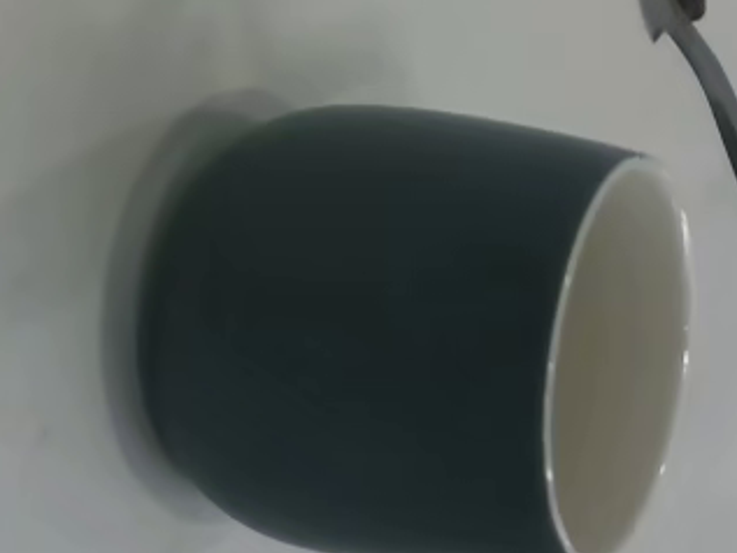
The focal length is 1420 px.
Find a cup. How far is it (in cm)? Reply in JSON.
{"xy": [412, 345], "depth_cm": 25.1}
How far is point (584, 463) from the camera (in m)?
0.30
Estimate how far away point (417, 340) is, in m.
0.25
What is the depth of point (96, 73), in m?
0.28
